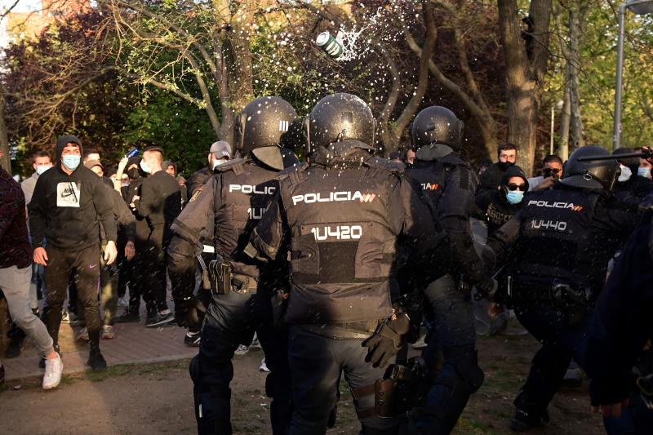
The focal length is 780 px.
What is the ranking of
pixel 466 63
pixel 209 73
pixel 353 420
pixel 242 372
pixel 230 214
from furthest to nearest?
pixel 466 63 > pixel 209 73 > pixel 242 372 > pixel 353 420 > pixel 230 214

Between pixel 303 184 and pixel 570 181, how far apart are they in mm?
2375

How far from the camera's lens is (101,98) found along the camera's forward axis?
72.3 feet

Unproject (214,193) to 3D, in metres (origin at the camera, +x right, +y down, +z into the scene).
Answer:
(-0.71, -0.16, 4.94)

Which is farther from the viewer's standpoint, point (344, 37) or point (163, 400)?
point (344, 37)

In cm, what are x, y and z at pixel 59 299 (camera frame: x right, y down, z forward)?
(-245, 75, 715)

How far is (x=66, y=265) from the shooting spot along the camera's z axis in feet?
23.7

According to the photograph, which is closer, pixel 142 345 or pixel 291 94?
pixel 142 345

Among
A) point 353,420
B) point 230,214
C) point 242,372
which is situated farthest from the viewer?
point 242,372

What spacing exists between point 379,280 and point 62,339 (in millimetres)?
5858

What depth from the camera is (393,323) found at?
3.82 m

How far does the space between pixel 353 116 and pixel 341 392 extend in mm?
3252

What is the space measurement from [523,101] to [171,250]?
908 centimetres

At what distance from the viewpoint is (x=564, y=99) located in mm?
25422

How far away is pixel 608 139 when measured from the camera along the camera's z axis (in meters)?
39.0

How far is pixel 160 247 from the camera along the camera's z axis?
9.70 meters

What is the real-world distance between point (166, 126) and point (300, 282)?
59.3 feet

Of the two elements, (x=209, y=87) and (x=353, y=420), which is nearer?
(x=353, y=420)

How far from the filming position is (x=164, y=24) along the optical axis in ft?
44.5

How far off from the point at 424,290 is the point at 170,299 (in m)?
7.18

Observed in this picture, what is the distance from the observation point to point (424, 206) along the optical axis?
4.00 meters

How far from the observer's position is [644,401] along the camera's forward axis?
250 centimetres

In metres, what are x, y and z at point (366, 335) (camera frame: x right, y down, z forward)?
(0.19, 0.57, 3.77)
